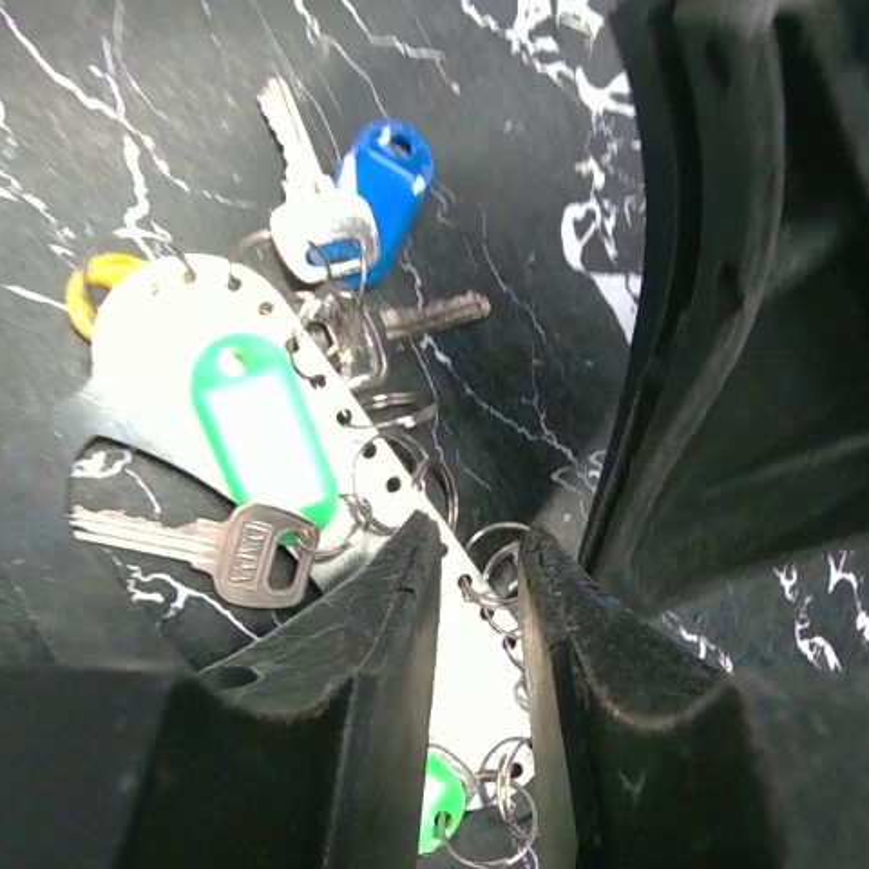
Query: To protect a centred gripper from the green tag at pixel x=261, y=426, on which side should a bumper pad go, right or left?
Result: left
Query: Would the test x < width / 2 evaluate to true for the plain silver key at pixel x=216, y=544?
Result: yes
